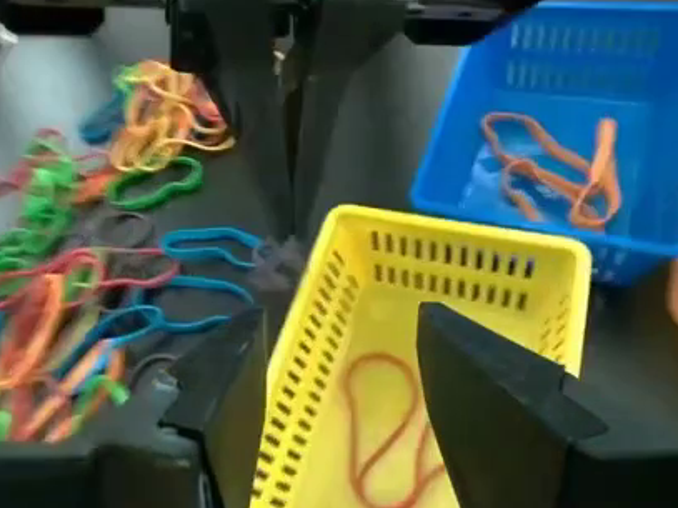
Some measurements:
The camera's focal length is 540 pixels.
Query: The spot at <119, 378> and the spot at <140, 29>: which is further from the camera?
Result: The spot at <140, 29>.
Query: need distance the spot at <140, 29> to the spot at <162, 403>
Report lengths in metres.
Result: Approx. 0.515 metres.
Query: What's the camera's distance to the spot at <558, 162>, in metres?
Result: Approx. 0.319 metres.
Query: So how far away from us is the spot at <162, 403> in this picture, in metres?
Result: Approx. 0.065 metres.
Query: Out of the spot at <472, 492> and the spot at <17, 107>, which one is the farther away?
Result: The spot at <17, 107>.
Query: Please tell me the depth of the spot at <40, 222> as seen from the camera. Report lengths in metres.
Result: Approx. 0.371 metres.
